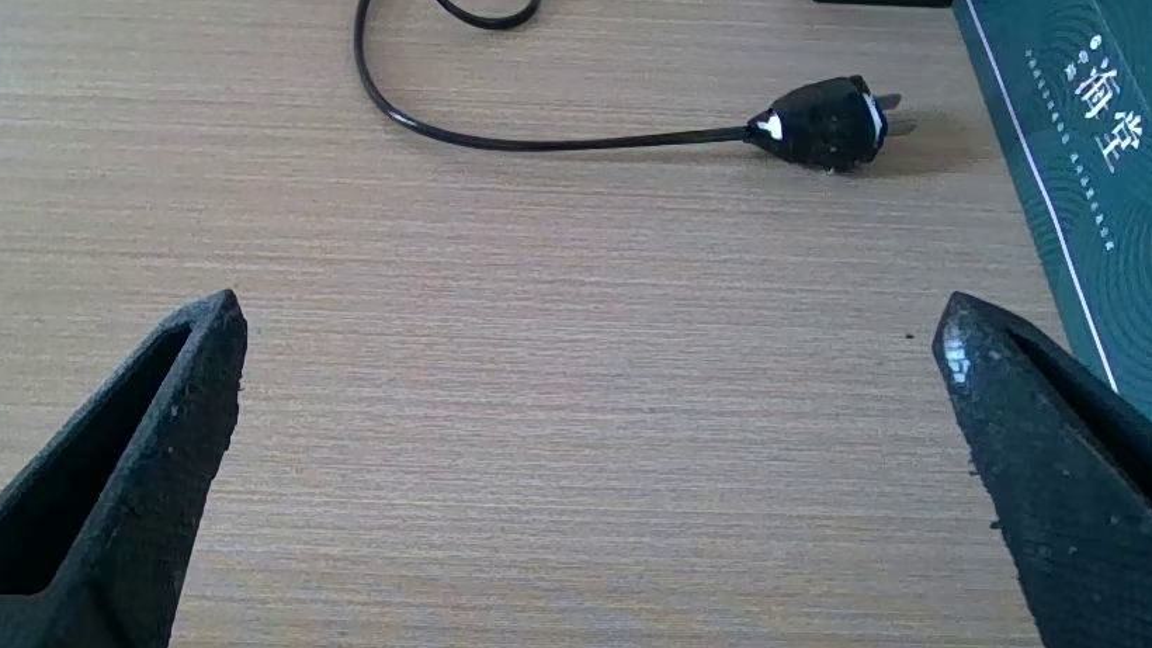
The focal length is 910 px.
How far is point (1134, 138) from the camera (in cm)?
29.7
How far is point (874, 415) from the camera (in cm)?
30.2
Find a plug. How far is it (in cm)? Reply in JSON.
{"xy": [819, 130], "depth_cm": 34.4}
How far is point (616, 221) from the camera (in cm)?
33.7
